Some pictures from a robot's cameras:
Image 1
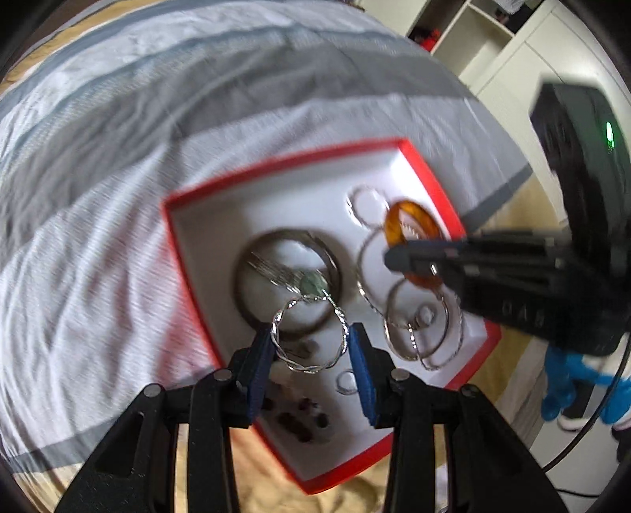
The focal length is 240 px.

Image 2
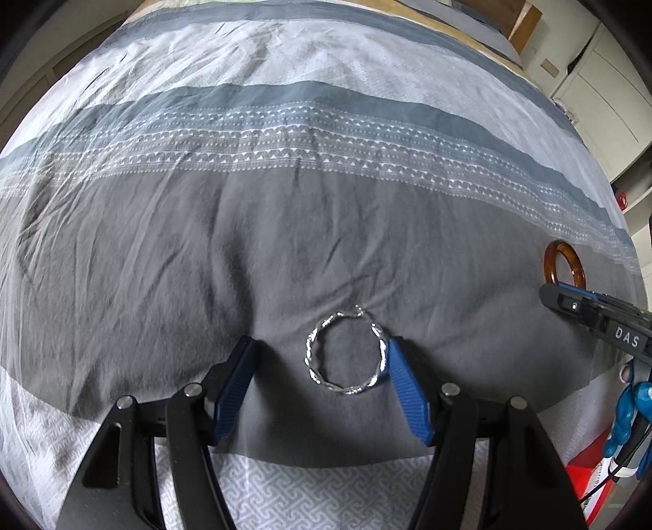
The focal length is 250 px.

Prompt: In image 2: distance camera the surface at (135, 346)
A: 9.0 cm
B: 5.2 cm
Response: A

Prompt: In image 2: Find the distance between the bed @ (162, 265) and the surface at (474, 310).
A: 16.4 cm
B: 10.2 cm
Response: A

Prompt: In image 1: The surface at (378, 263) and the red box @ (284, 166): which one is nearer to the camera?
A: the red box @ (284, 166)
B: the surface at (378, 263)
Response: A

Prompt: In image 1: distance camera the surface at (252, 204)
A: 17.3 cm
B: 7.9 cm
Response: A

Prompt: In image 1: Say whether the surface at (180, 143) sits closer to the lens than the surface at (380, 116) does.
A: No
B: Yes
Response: B

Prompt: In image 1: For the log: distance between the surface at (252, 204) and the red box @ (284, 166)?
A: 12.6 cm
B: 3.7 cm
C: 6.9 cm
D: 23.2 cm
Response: B

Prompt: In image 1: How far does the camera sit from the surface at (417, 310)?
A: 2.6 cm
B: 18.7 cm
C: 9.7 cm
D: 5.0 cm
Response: B

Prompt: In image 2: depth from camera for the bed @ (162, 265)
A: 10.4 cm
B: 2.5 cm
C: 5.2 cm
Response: A

